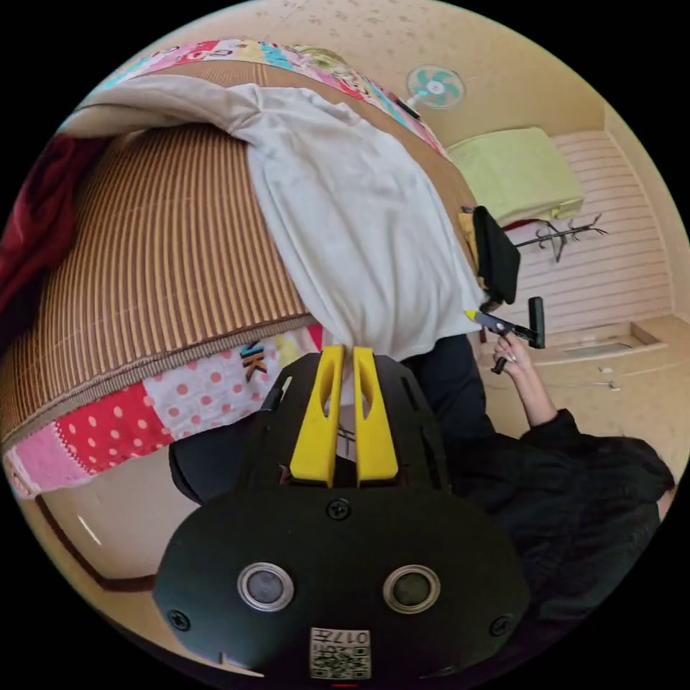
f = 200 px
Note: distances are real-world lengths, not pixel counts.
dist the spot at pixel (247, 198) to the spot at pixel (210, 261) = 10.9 cm
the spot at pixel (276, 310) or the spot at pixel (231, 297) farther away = The spot at pixel (276, 310)
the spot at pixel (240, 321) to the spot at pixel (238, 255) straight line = 7.8 cm
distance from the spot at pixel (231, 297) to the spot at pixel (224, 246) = 6.1 cm
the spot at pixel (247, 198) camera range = 20.0 cm
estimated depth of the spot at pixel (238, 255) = 19.3 cm
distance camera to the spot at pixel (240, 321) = 18.8 cm
